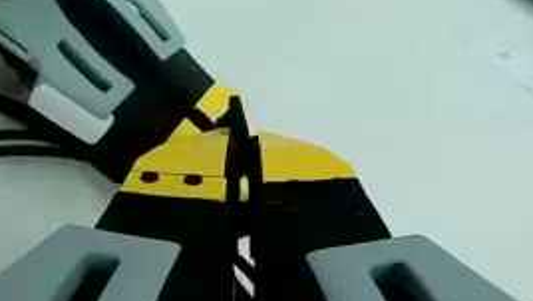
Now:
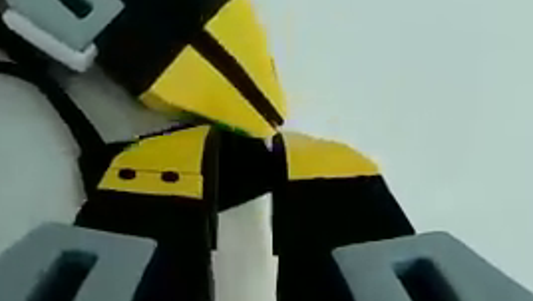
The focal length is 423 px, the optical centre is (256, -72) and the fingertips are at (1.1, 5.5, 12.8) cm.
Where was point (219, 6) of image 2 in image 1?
[205, 90]
